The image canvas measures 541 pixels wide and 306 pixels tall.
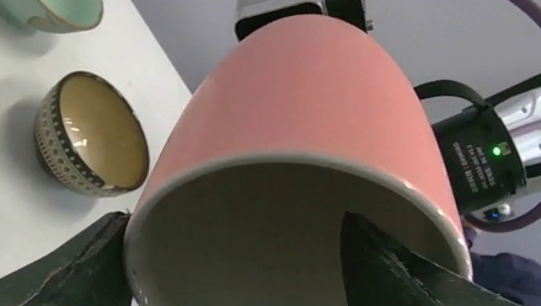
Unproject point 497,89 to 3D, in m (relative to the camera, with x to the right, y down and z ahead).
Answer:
(0.336, -0.095, 0.808)

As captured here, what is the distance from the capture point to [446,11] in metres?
0.762

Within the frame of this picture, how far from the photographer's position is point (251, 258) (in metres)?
0.168

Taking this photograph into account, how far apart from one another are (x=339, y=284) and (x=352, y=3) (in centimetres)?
14.1

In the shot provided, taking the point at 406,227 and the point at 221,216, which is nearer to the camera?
the point at 406,227

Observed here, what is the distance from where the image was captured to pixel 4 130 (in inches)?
16.76

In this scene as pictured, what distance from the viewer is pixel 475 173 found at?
0.305 metres

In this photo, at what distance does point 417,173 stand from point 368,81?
35 mm

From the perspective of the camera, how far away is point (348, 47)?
0.154 metres

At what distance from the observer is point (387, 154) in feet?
0.368

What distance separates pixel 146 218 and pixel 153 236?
0.018 m

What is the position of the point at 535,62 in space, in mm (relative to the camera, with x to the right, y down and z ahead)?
(380, -130, 784)

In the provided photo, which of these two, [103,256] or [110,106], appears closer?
[103,256]

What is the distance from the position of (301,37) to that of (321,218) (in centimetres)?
6.0

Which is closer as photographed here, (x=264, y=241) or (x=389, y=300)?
(x=389, y=300)

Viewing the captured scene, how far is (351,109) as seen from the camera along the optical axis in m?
0.122

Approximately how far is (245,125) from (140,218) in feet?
0.101

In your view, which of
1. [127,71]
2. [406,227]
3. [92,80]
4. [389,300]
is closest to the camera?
[389,300]

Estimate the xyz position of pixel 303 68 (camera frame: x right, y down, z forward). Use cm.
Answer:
(0.8, -2.2, 13.8)

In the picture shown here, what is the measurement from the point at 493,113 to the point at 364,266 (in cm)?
21.9

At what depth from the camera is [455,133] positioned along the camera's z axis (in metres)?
0.312

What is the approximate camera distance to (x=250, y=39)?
17.2cm

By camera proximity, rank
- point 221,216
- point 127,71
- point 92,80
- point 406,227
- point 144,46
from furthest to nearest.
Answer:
point 144,46
point 127,71
point 92,80
point 221,216
point 406,227
